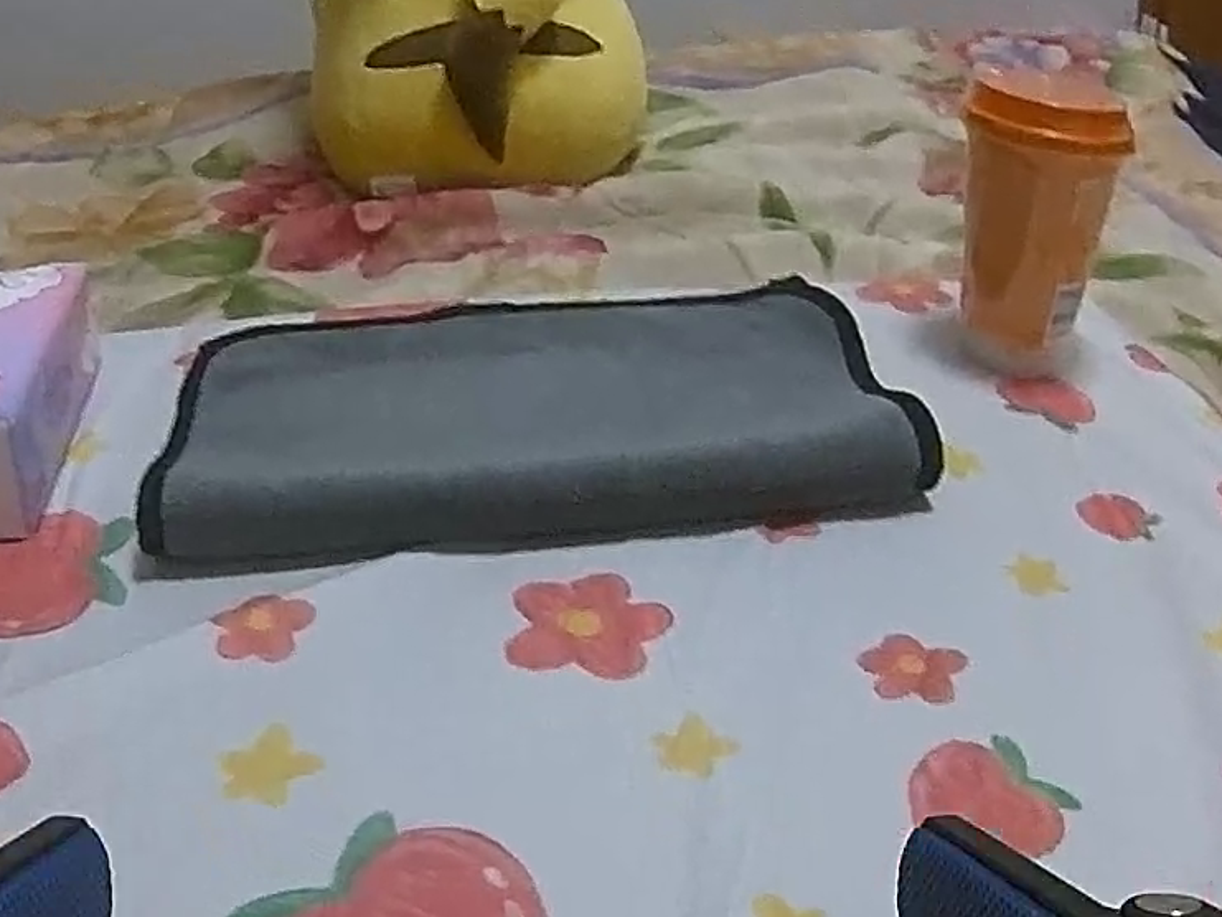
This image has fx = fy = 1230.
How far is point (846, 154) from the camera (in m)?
0.870
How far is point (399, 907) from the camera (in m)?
0.314
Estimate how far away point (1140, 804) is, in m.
0.331
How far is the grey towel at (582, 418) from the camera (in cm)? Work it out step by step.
Physical span ≈ 30.7 cm
Endpoints: (161, 454), (900, 392)
Span in pixels = sqrt((900 - 161)^2 + (454 - 392)^2) = 742 px
Depth = focal length * physical span / span in pixels = 1230 * 30.7 / 742 = 50.9 cm
